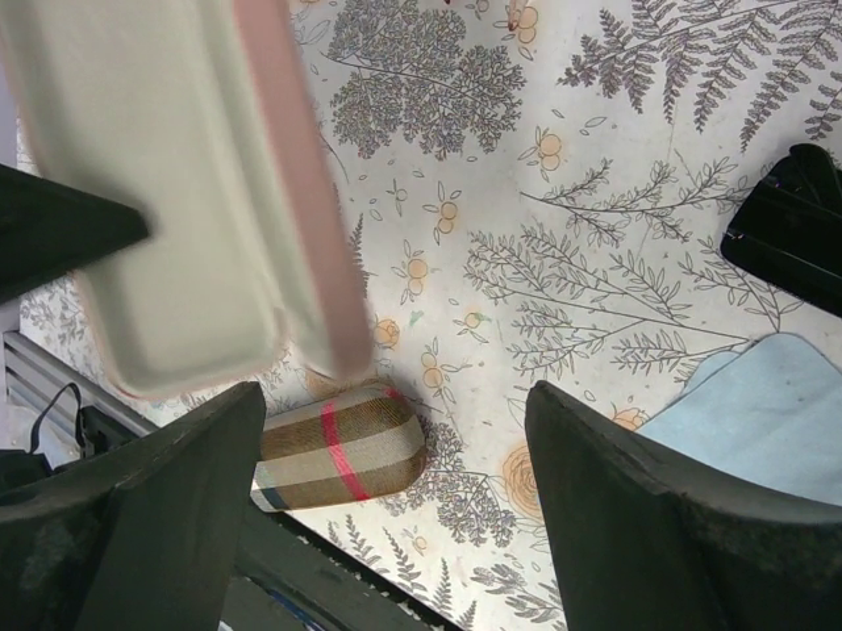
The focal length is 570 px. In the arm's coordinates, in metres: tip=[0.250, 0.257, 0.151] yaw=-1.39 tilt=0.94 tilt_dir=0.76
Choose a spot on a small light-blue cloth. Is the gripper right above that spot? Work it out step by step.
Small light-blue cloth: at (771, 417)
Where the gripper would land: (581, 327)
Offset right in the picture ≈ 0.077 m
Offset up in the picture ≈ -0.030 m
Picture right, in the arm's axes = (cos(yaw), sin(yaw)) = (cos(-1.39), sin(-1.39)) = (0.180, -0.984)
Picture up, in the arm's axes = (-sin(yaw), cos(yaw)) = (0.984, 0.180)
Move = offset right * picture right + offset up * picture up = 0.077 * (0.180, -0.984) + (-0.030) * (0.984, 0.180) = (-0.016, -0.081) m
New position = tip + move = (0.250, 0.257) + (-0.016, -0.081) = (0.234, 0.176) m
Distance to move = sqrt((-0.016)^2 + (-0.081)^2) = 0.083 m
Lined up (within 0.02 m)? 0.083 >= 0.02, so no
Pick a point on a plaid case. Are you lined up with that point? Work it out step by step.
Plaid case: at (345, 452)
Where the gripper would land: (581, 327)
Offset right in the picture ≈ -0.114 m
Offset up in the picture ≈ -0.075 m
Picture right, in the arm's axes = (cos(yaw), sin(yaw)) = (cos(-1.39), sin(-1.39)) = (0.180, -0.984)
Picture up, in the arm's axes = (-sin(yaw), cos(yaw)) = (0.984, 0.180)
Move = offset right * picture right + offset up * picture up = -0.114 * (0.180, -0.984) + (-0.075) * (0.984, 0.180) = (-0.094, 0.099) m
New position = tip + move = (0.250, 0.257) + (-0.094, 0.099) = (0.156, 0.356) m
Distance to move = sqrt((-0.094)^2 + 0.099^2) = 0.137 m
Lined up (within 0.02 m)? 0.137 >= 0.02, so no
